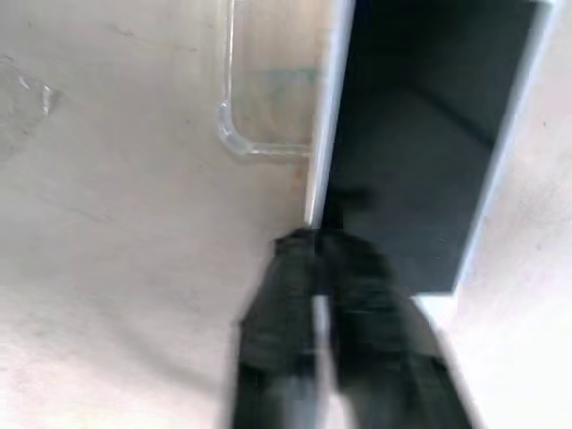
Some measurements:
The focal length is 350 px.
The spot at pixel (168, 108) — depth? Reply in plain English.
It's roughly 9 cm from the lens.
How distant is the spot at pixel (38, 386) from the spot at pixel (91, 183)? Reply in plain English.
7 cm or so.
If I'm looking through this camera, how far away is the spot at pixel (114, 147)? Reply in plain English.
About 9 cm.
